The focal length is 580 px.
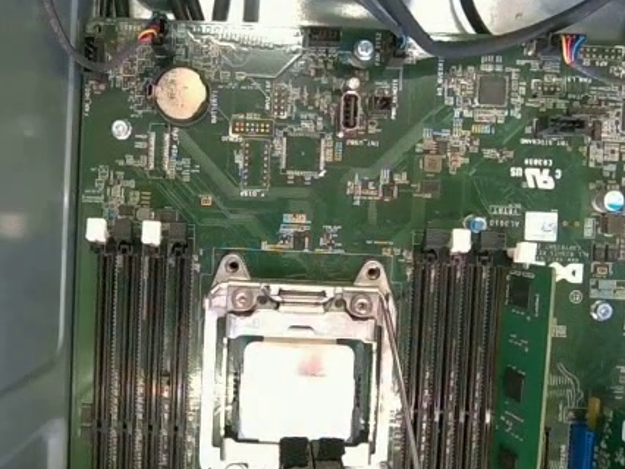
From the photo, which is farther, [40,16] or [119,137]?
[119,137]

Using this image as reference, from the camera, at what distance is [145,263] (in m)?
0.23

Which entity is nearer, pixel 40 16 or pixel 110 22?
pixel 40 16

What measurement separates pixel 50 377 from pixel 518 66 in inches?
8.58

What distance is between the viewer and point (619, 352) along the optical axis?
24.0cm

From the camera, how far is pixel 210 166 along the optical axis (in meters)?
0.23

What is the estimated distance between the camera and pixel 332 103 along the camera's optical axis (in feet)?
0.76

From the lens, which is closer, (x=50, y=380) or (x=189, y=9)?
(x=50, y=380)

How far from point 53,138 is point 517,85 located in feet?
0.59

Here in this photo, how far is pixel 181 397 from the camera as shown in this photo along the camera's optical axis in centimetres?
22.9

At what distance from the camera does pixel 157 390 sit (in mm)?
228

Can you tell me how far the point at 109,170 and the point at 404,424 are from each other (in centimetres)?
15.6

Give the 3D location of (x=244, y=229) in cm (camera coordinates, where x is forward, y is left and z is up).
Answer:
(23.1, 2.7, 0.2)

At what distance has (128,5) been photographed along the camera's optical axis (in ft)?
0.79

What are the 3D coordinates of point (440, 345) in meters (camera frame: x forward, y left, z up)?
(0.233, -0.050, -0.044)

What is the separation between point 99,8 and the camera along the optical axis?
0.781 ft

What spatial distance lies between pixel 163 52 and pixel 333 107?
0.232 ft
